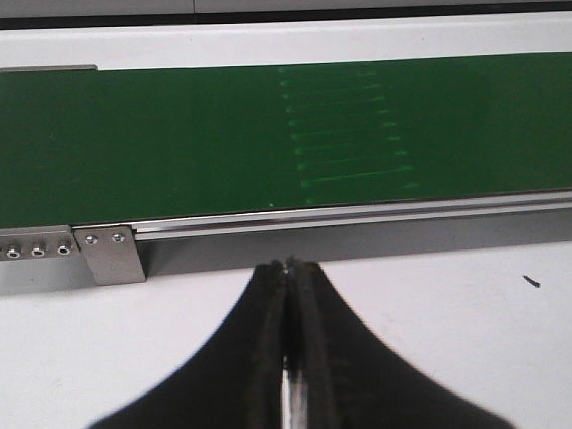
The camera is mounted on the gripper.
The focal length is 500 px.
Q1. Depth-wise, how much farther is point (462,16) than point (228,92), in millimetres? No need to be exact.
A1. 200

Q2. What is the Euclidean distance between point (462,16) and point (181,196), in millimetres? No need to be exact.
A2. 444

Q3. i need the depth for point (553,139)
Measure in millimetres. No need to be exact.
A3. 372

